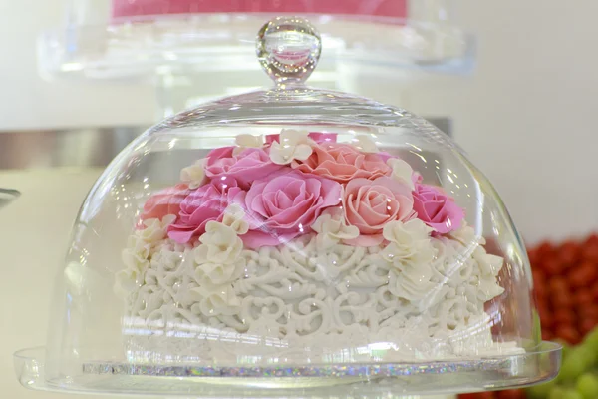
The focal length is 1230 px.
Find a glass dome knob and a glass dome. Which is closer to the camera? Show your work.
Glass dome knob: at (288, 49), depth ~ 75.3 cm
Glass dome: at (291, 256), depth ~ 66.5 cm
Comparison: 66.5 < 75.3
Closer: glass dome
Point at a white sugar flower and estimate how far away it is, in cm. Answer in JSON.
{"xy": [406, 231], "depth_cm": 68.0}
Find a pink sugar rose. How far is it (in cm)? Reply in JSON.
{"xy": [286, 205], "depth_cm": 67.3}
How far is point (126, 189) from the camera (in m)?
0.75
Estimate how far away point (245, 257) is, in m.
0.67
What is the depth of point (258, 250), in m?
0.67
